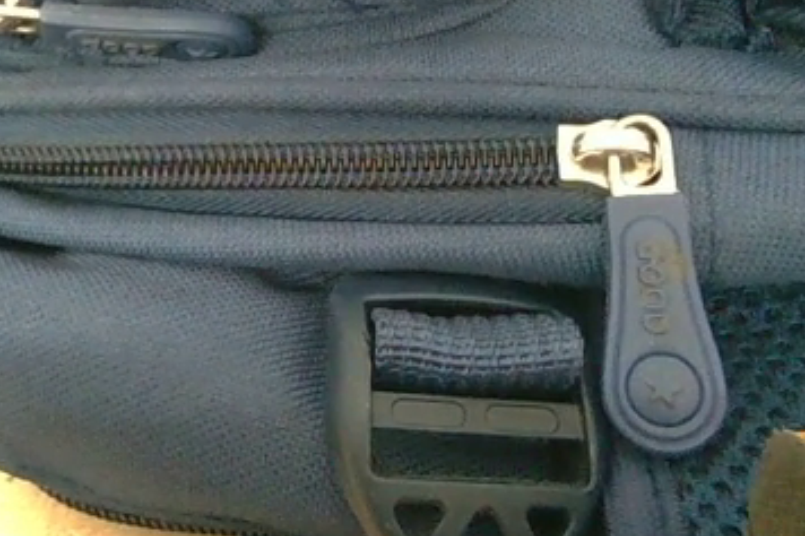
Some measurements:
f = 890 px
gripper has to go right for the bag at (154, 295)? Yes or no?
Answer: no
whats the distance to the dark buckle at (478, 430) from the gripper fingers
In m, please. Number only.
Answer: 0.023
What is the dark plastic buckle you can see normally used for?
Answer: Fastening or adjusting a strap
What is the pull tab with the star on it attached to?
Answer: The shiny metal zipper slider
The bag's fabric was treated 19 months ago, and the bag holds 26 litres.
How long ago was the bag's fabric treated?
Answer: 19 months ago
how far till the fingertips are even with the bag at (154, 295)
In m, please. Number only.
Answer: 0.033
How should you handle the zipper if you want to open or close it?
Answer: Grip the rubbery pull tab and draw it gently along the line of the teeth.
